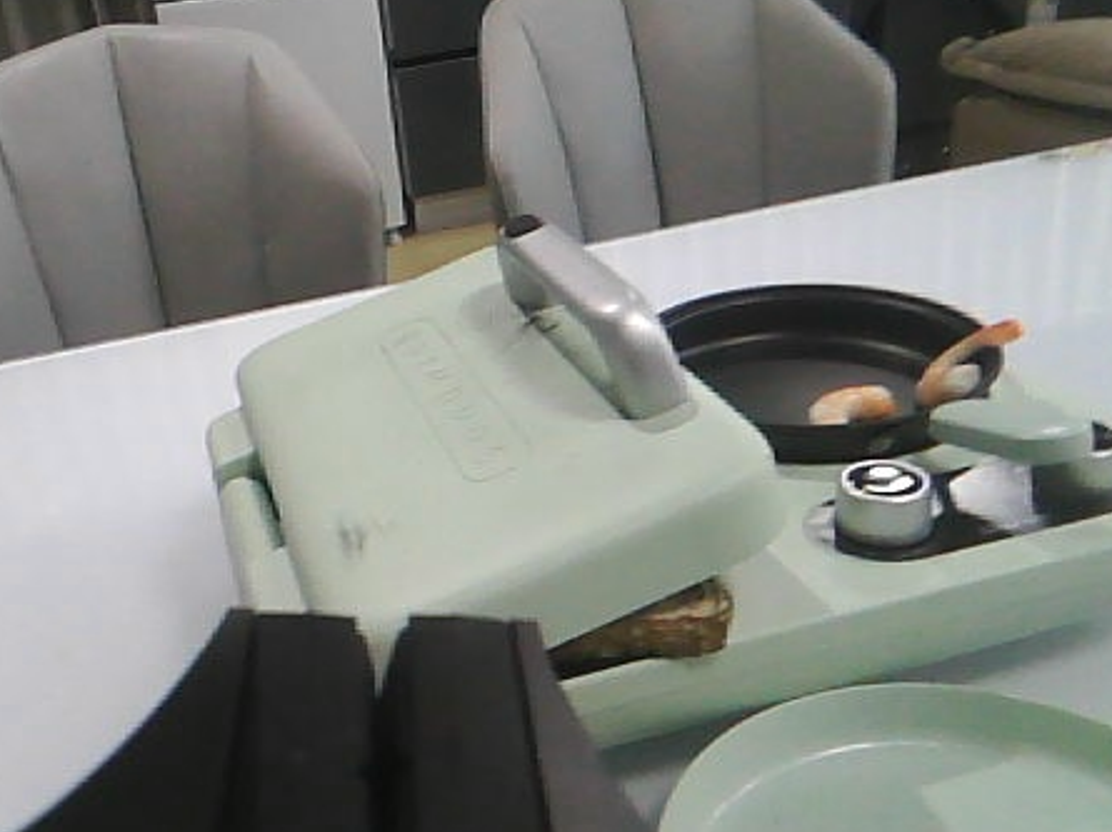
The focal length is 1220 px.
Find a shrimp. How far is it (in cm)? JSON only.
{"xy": [858, 403], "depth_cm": 54.6}
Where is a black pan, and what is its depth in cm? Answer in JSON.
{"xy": [773, 346], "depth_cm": 63.3}
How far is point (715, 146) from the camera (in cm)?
142.5
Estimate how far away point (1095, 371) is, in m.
0.68
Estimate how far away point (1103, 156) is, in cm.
102.3
